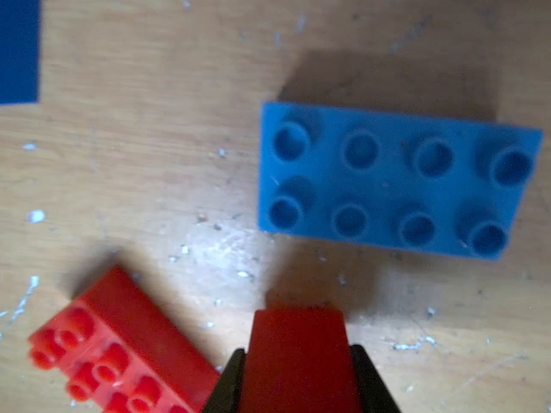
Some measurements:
Toward which side of the image, left or right, must the light blue long brick at (398, 181) move to be horizontally centred? Left.
in the frame, does the light blue long brick at (398, 181) sit left or right of the red-orange square brick at (297, 371)? Right.
So the gripper's too close to the light blue long brick at (398, 181) — which way should it move in the image, up or down? Down.
